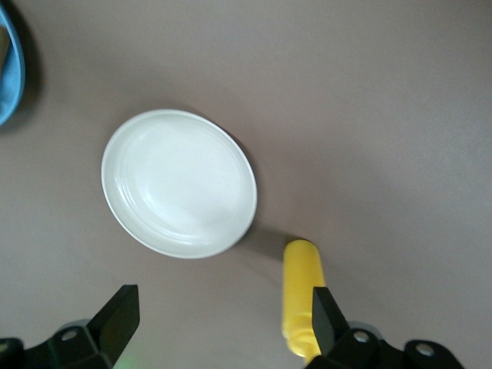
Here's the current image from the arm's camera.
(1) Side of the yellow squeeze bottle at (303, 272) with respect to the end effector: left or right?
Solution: right
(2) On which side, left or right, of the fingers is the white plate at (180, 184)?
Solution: left
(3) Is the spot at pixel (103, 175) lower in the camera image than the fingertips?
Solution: no
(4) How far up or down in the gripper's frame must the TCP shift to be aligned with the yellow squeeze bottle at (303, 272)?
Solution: down by 0.064 m
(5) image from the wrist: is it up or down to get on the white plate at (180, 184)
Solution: up
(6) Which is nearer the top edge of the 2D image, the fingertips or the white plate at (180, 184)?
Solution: the white plate at (180, 184)
